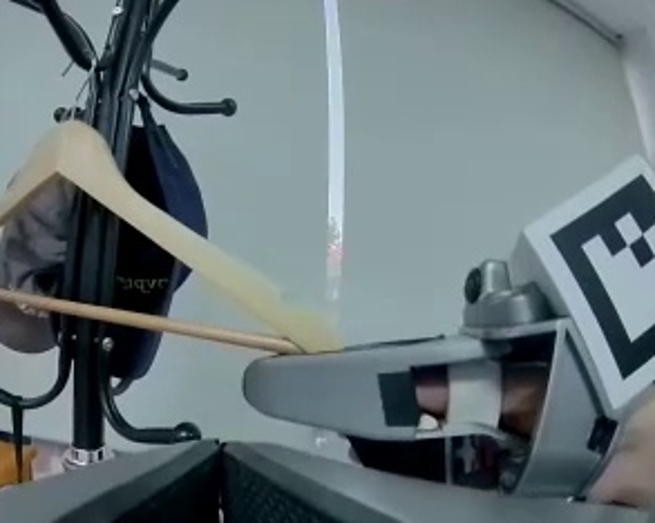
Please give distance of the stand at column 92, row 249 from the point at column 166, row 157. Measure in m.
About 0.121m
The point at column 45, row 282 — depth, in m?
About 0.253m
Tell me how far it is between the point at column 106, row 300 and the point at column 273, row 108. Measure in m.
About 0.709m
the depth at the stand at column 92, row 249, in m?
About 0.250m
Give me the range from the camera to the point at column 305, row 378. Measure in m.
About 0.135m
Relative to the camera, is the point at column 106, row 300 nearer than the point at column 483, row 307?
No
Please compare the point at column 193, row 220 and the point at column 273, row 108 and say which is nearer to the camera.
The point at column 193, row 220
how far away is the point at column 166, row 157 from the camera in this shot
Measure in m.
About 0.306m
